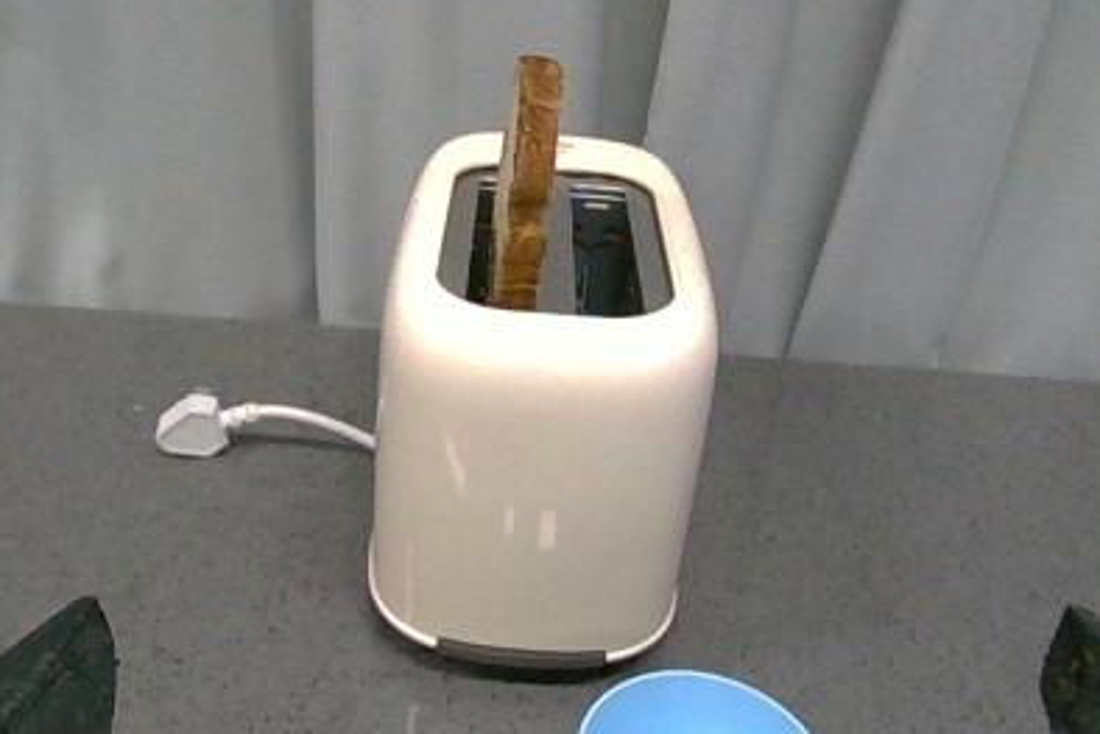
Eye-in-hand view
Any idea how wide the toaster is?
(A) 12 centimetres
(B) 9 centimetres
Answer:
A
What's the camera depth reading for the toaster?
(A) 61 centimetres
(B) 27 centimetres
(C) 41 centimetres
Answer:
C
